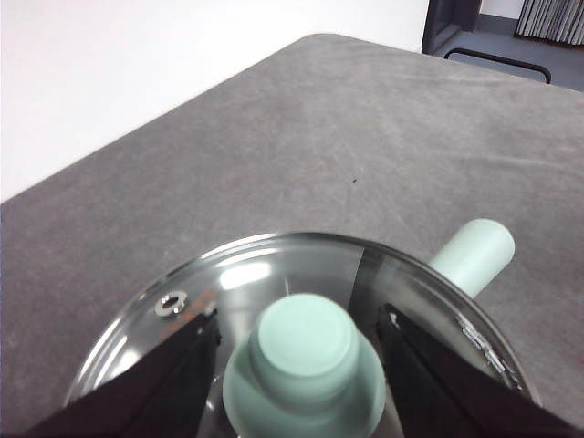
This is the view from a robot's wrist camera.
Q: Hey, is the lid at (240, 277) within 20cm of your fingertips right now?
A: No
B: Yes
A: B
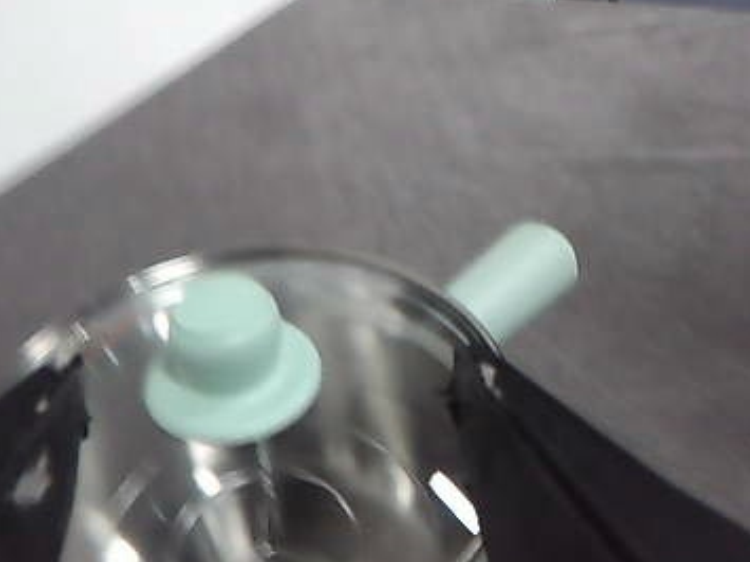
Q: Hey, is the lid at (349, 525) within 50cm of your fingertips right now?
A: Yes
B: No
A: A
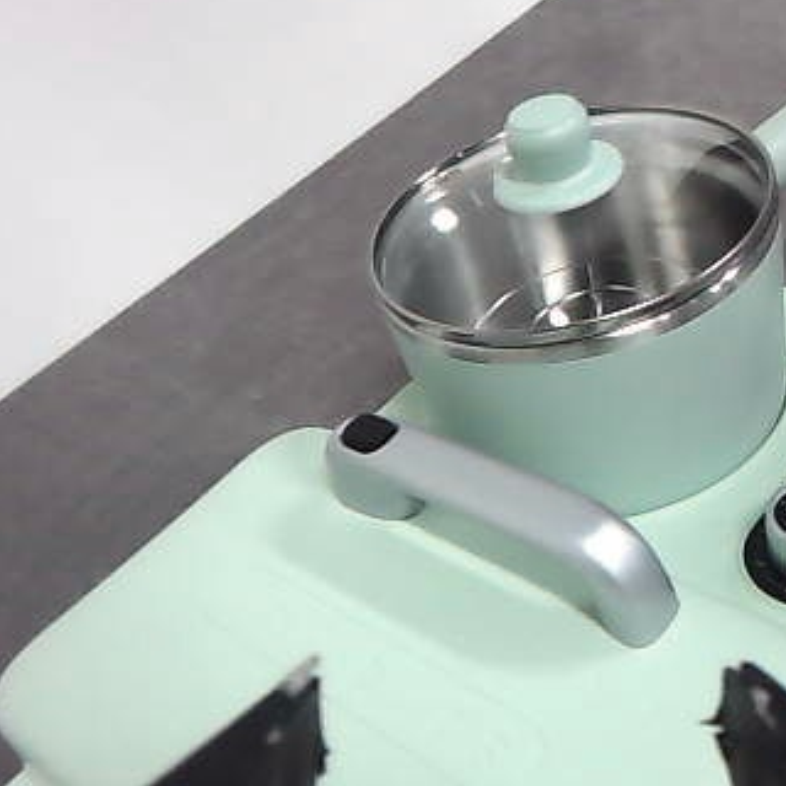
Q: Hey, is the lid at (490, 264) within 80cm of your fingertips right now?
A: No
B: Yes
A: B
